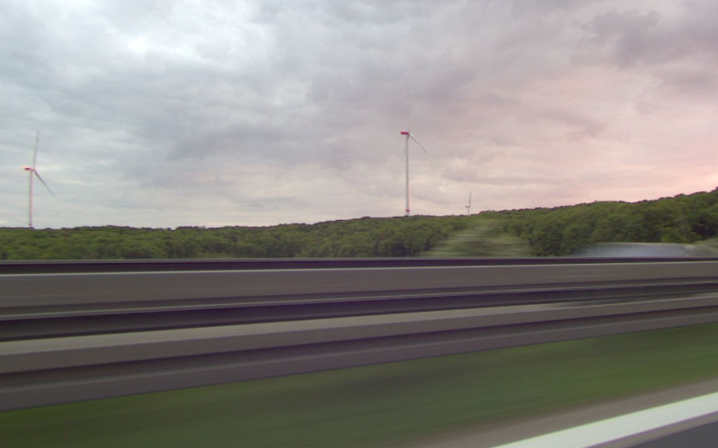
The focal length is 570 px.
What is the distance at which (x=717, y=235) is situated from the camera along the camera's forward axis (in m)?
42.9

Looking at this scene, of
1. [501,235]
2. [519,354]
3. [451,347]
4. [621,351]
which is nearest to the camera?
[451,347]

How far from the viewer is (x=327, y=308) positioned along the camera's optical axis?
6.48 m

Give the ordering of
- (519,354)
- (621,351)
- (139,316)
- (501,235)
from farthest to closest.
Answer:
(501,235), (621,351), (519,354), (139,316)

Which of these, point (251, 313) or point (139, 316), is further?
point (251, 313)

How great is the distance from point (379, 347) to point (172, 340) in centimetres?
494

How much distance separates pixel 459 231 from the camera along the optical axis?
3036cm

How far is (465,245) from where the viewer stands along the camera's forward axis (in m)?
29.5

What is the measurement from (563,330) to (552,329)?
153 mm

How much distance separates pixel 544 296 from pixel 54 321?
21.7 ft

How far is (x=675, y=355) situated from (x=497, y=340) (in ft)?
9.95

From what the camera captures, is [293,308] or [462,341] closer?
[462,341]

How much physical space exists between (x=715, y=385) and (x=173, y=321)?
18.1ft

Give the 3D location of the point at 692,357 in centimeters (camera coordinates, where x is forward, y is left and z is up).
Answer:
(679, -395, -153)

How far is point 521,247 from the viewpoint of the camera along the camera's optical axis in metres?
30.5

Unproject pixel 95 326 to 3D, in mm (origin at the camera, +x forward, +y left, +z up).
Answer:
(5312, 2465, -922)

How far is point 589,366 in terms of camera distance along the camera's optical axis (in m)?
6.11

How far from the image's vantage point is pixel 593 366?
601 cm

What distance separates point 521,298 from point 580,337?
2788mm

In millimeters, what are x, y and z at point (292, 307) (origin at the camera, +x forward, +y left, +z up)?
(6391, 741, -894)

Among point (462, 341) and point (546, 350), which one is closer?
point (462, 341)

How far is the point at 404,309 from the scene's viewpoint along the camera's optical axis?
7.14 metres

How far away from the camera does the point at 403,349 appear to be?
4.52 meters
